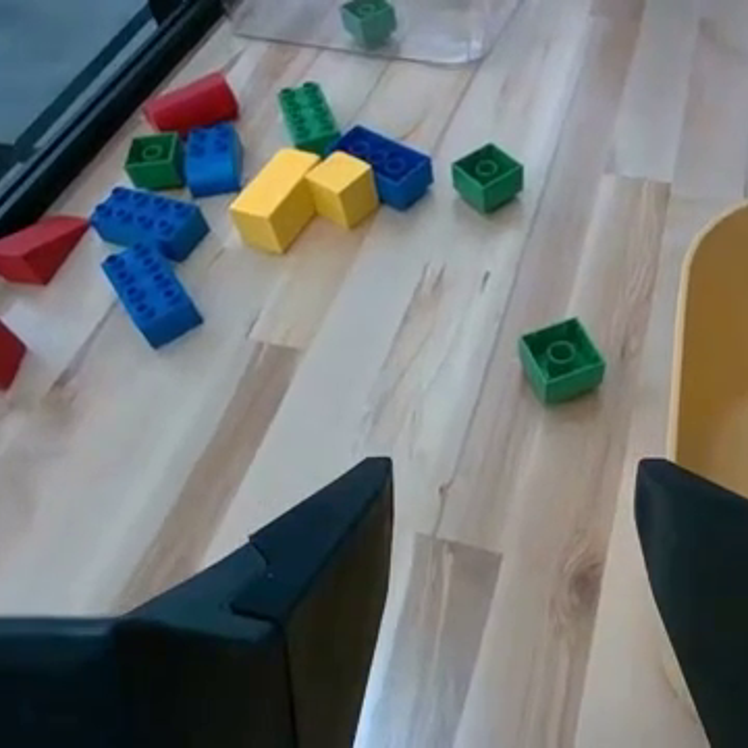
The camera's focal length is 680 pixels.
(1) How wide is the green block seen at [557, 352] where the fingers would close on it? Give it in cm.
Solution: Roughly 3.6 cm.
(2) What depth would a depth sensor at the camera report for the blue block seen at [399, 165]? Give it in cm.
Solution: 41.9 cm.
